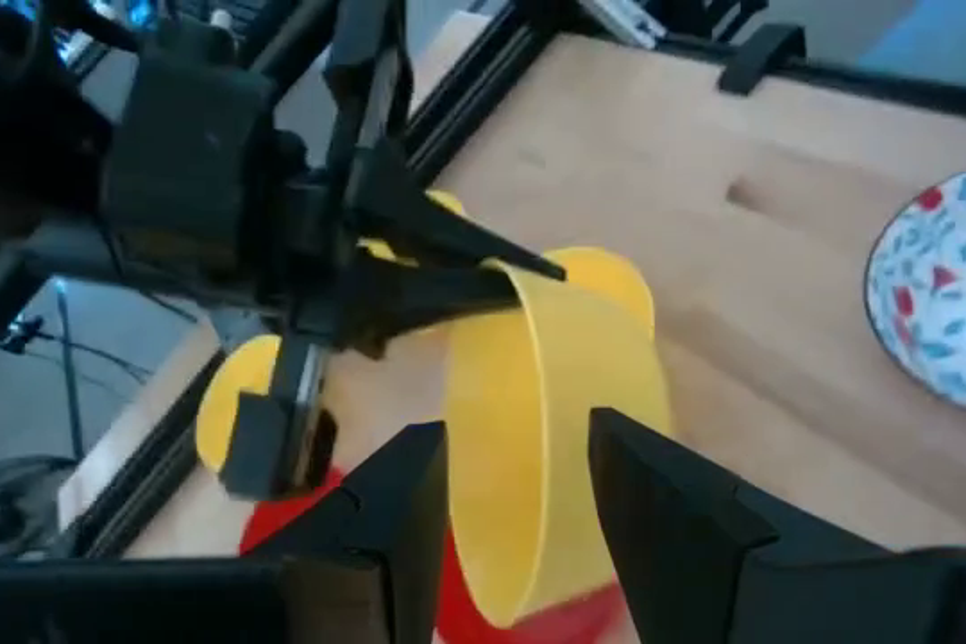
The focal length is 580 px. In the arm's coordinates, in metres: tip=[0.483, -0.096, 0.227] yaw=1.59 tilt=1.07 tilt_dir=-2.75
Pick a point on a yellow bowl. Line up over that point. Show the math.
Yellow bowl: at (551, 358)
Where the gripper would land: (757, 601)
Error right in the picture ≈ -0.011 m
Error up in the picture ≈ 0.043 m
Picture right, in the arm's axes = (cos(yaw), sin(yaw)) = (cos(1.59), sin(1.59)) = (-0.019, 1.000)
Picture up, in the arm's axes = (-sin(yaw), cos(yaw)) = (-1.000, -0.019)
Move = error right · picture right + error up · picture up = -0.011 · (-0.019, 1.000) + 0.043 · (-1.000, -0.019) = (-0.043, -0.012) m
New position = tip + move = (0.483, -0.096) + (-0.043, -0.012) = (0.440, -0.108) m
Length of the move = √((-0.043)² + (-0.012)²) = 0.045 m
Already lined up (within 0.02 m)? 0.045 ≥ 0.02, so no
